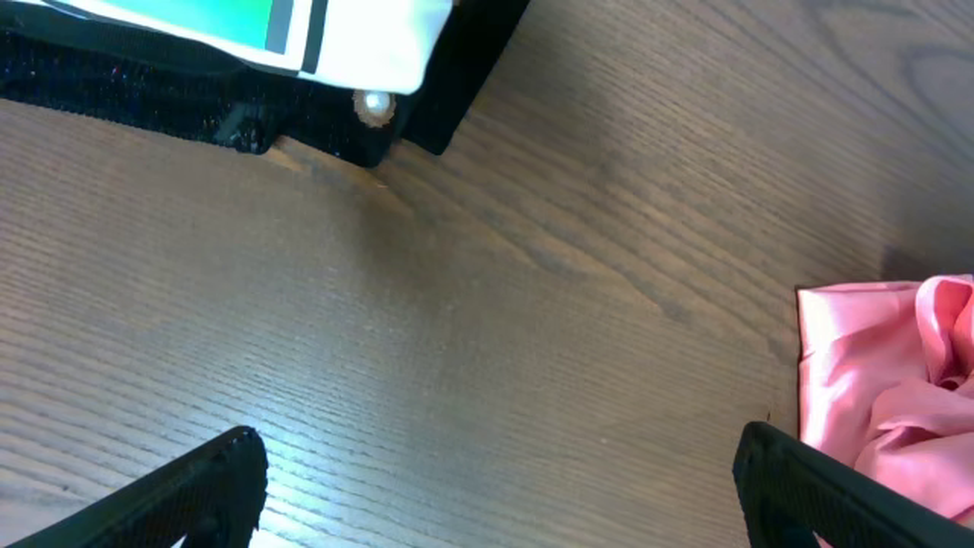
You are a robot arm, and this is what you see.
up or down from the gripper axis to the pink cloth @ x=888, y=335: down
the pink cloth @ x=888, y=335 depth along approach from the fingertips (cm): 21.0
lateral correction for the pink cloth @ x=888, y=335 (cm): right 27.0
